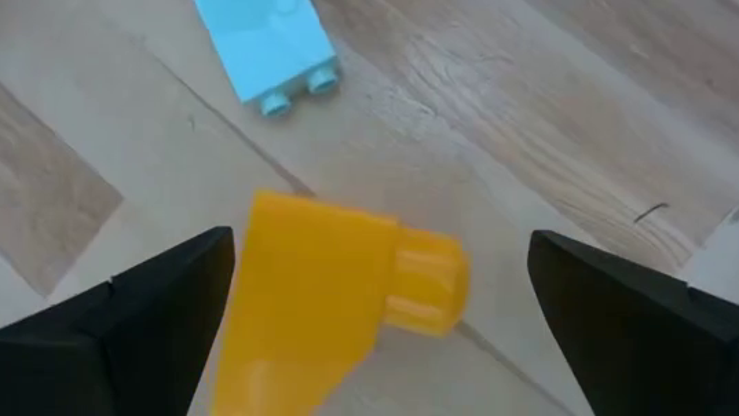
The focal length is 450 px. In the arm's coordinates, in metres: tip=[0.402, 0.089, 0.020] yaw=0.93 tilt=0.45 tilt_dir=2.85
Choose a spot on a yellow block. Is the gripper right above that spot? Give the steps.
Yellow block: at (343, 272)
Spot straight below the gripper: (386, 246)
Offset right in the image: about -0.010 m
Offset up in the image: about -0.006 m
Image right, in the arm's axes = (cos(yaw), sin(yaw)) = (cos(0.93), sin(0.93)) = (0.598, 0.802)
Image up, in the arm's axes = (-sin(yaw), cos(yaw)) = (-0.802, 0.598)
Move = offset right * image right + offset up * image up = -0.010 * (0.598, 0.802) + (-0.006) * (-0.802, 0.598) = (-0.001, -0.012) m
Goal = tip + move = (0.402, 0.089) + (-0.001, -0.012) = (0.401, 0.077) m
Distance to move = sqrt((-0.001)^2 + (-0.012)^2) = 0.012 m
Lined up (within 0.02 m)? 0.012 < 0.02, so yes
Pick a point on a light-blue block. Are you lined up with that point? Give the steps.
Light-blue block: at (256, 11)
Spot straight below the gripper: (386, 246)
Offset right in the image: about -0.039 m
Offset up in the image: about 0.067 m
Image right, in the arm's axes = (cos(yaw), sin(yaw)) = (cos(0.93), sin(0.93)) = (0.598, 0.802)
Image up, in the arm's axes = (-sin(yaw), cos(yaw)) = (-0.802, 0.598)
Move = offset right * image right + offset up * image up = -0.039 * (0.598, 0.802) + 0.067 * (-0.802, 0.598) = (-0.077, 0.009) m
Goal = tip + move = (0.402, 0.089) + (-0.077, 0.009) = (0.325, 0.098) m
Distance to move = sqrt((-0.077)^2 + 0.009^2) = 0.078 m
Lined up (within 0.02 m)? 0.078 >= 0.02, so no
